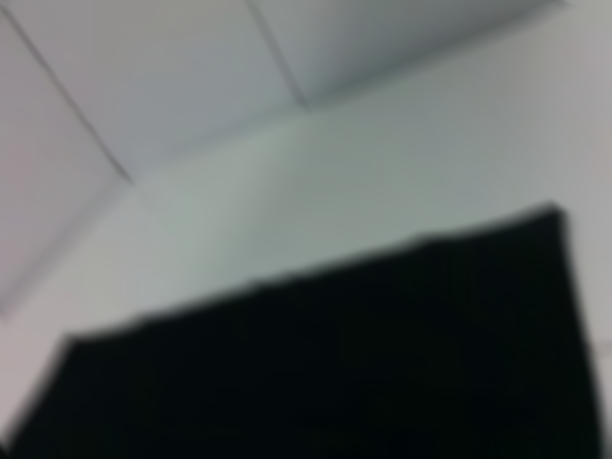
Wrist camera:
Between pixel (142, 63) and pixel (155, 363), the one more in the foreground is pixel (155, 363).
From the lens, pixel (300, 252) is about 56.0 cm away.
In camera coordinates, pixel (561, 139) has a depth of 49.4 cm.
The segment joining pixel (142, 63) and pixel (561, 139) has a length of 69.0 cm.
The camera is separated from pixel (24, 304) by 85.2 cm.
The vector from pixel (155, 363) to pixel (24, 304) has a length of 42.1 cm.
